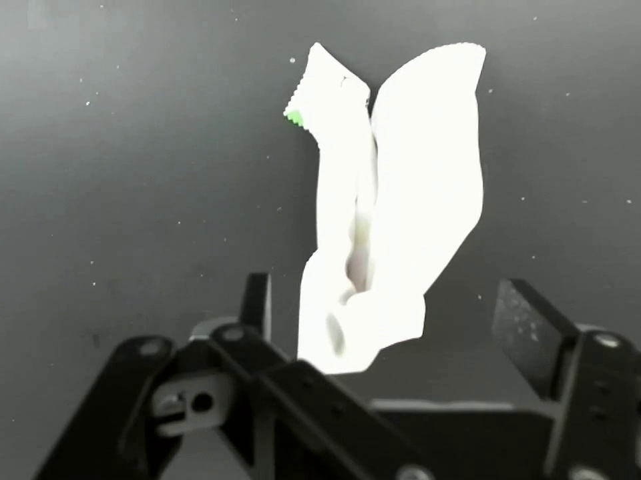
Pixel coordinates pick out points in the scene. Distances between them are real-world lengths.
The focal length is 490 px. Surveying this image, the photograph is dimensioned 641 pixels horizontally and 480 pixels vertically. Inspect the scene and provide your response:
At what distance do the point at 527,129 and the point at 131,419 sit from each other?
0.762 feet

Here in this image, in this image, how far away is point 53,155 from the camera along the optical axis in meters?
0.289

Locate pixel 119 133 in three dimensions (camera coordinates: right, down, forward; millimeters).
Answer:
(-117, -62, 280)

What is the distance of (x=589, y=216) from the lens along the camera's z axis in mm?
259

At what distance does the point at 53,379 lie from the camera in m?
0.329

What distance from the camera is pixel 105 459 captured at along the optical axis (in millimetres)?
78

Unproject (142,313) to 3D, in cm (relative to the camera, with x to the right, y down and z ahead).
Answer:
(-11.3, 4.7, 30.6)

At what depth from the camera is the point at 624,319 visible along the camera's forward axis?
0.886 ft

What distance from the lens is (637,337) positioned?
271 millimetres

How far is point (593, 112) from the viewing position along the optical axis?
0.247m

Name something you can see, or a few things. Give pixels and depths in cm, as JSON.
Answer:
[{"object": "cloth", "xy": [427, 167], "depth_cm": 21.8}]

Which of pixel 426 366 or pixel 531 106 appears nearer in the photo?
pixel 531 106

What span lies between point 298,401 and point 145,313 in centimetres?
24.4

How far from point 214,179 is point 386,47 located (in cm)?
11.7

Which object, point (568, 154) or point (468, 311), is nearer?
point (568, 154)

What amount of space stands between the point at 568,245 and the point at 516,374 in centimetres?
7.9

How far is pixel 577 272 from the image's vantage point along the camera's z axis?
26.7 cm

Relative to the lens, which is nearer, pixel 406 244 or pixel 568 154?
pixel 406 244
